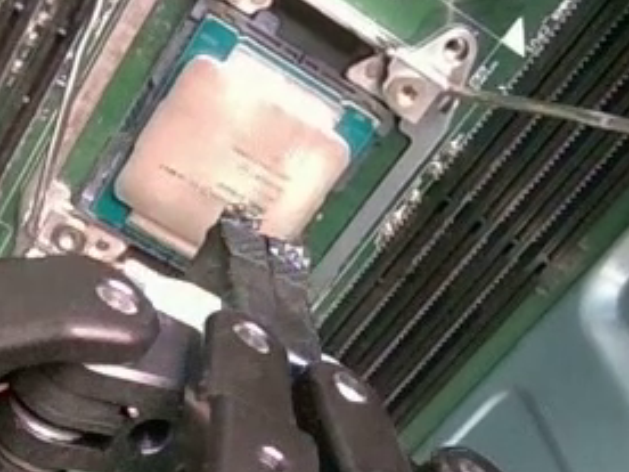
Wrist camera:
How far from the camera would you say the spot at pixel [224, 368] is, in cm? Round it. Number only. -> 11
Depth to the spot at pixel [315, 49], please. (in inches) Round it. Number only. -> 8
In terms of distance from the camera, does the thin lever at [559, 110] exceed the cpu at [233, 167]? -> No.
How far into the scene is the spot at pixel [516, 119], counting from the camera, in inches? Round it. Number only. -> 8
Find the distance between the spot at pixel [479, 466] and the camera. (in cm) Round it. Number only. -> 13
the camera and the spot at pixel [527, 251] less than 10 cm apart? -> No.
